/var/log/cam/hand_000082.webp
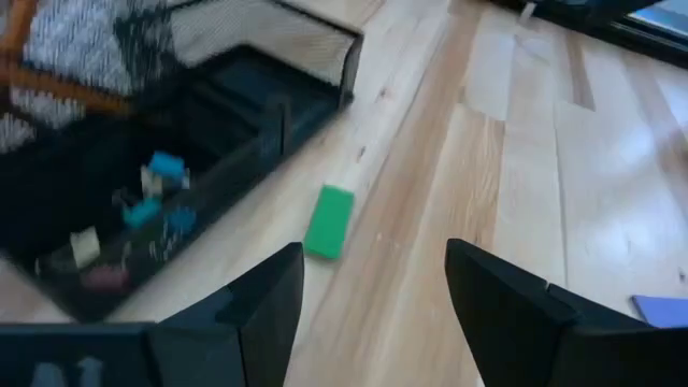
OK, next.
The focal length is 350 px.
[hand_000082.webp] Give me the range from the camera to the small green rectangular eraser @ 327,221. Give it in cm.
18.6 centimeters
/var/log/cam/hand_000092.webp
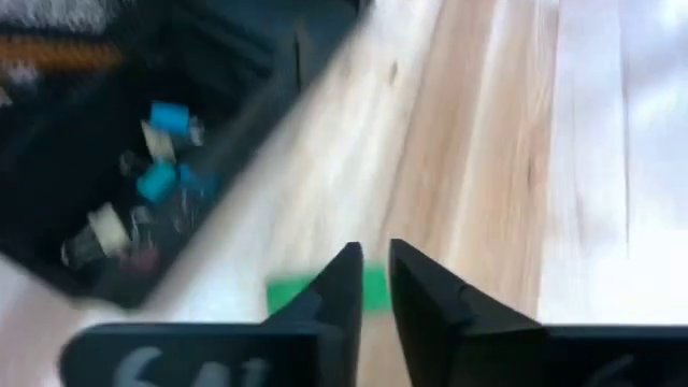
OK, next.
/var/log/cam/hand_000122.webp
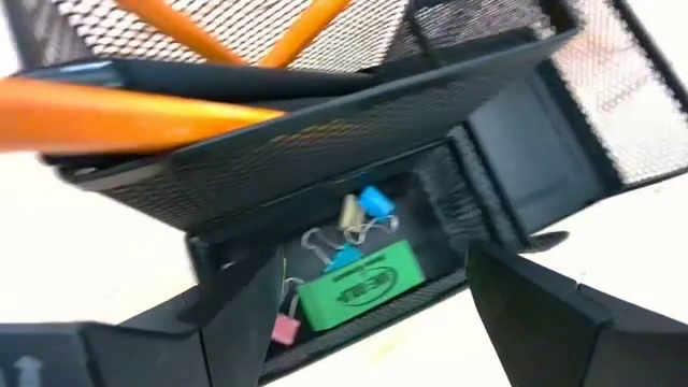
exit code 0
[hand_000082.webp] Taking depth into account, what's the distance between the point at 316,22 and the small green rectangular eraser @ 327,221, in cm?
14.7 centimeters
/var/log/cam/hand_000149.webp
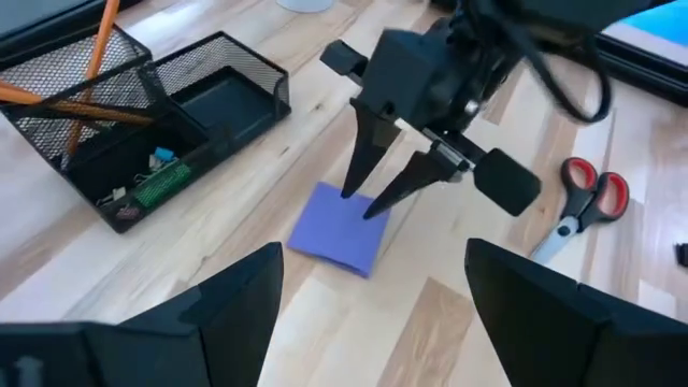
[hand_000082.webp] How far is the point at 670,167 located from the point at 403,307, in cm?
29.5 centimeters
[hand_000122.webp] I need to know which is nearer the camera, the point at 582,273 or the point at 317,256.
The point at 317,256
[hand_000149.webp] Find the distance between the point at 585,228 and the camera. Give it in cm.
35.3 centimeters
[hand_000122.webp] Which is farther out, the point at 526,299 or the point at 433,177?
The point at 433,177
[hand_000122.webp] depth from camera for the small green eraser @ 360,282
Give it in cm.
14.1 centimeters
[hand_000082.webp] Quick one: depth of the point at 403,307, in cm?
16.7 centimeters
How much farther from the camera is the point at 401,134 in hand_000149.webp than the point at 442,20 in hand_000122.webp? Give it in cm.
25.0 centimeters
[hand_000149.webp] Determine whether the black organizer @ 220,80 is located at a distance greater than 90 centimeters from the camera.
No
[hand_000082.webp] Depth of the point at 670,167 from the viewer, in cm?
29.8 centimeters
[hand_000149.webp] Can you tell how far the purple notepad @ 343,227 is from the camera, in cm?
31.5 centimeters
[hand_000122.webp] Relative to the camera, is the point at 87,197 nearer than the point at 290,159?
No
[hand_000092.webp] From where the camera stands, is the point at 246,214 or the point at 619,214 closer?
The point at 246,214
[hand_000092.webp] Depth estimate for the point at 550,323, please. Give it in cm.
15.3 centimeters
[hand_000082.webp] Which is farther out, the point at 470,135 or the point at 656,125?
The point at 656,125
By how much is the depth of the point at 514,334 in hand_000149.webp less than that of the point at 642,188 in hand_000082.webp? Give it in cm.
18.7 centimeters
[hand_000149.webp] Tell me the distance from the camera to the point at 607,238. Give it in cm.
35.5 centimeters
